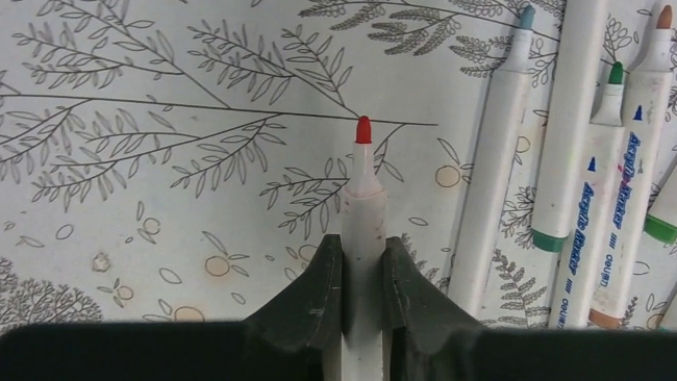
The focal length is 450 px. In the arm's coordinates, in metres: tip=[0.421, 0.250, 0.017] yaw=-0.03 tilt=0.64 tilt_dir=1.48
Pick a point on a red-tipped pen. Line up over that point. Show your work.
Red-tipped pen: at (365, 132)
Where the gripper would land: (365, 247)
Gap right in the image ≈ 0.000 m
Gap up in the image ≈ 0.039 m
Image right, in the arm's axes = (cos(yaw), sin(yaw)) = (cos(-0.03), sin(-0.03)) = (1.000, -0.030)
Image up, in the arm's axes = (-sin(yaw), cos(yaw)) = (0.030, 1.000)
Move = gap right × image right + gap up × image up = 0.000 × (1.000, -0.030) + 0.039 × (0.030, 1.000) = (0.001, 0.039) m
Goal = tip + move = (0.421, 0.250) + (0.001, 0.039) = (0.422, 0.289) m
Length of the move = √(0.001² + 0.039²) = 0.039 m
Lined up already (within 0.02 m)? 0.039 ≥ 0.02, so no
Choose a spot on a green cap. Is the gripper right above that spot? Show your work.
Green cap: at (659, 229)
Where the gripper would land: (365, 247)
Gap right in the image ≈ 0.105 m
Gap up in the image ≈ 0.002 m
Image right, in the arm's axes = (cos(yaw), sin(yaw)) = (cos(-0.03), sin(-0.03)) = (1.000, -0.030)
Image up, in the arm's axes = (-sin(yaw), cos(yaw)) = (0.030, 1.000)
Move = gap right × image right + gap up × image up = 0.105 × (1.000, -0.030) + 0.002 × (0.030, 1.000) = (0.105, -0.001) m
Goal = tip + move = (0.421, 0.250) + (0.105, -0.001) = (0.526, 0.249) m
Length of the move = √(0.105² + (-0.001)²) = 0.105 m
Lined up (within 0.02 m)? 0.105 ≥ 0.02, so no
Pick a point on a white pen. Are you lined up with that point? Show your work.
White pen: at (508, 82)
Where the gripper would land: (365, 247)
Gap right in the image ≈ 0.046 m
Gap up in the image ≈ 0.053 m
Image right, in the arm's axes = (cos(yaw), sin(yaw)) = (cos(-0.03), sin(-0.03)) = (1.000, -0.030)
Image up, in the arm's axes = (-sin(yaw), cos(yaw)) = (0.030, 1.000)
Move = gap right × image right + gap up × image up = 0.046 × (1.000, -0.030) + 0.053 × (0.030, 1.000) = (0.048, 0.052) m
Goal = tip + move = (0.421, 0.250) + (0.048, 0.052) = (0.469, 0.302) m
Length of the move = √(0.048² + 0.052²) = 0.071 m
Lined up (within 0.02 m)? 0.071 ≥ 0.02, so no
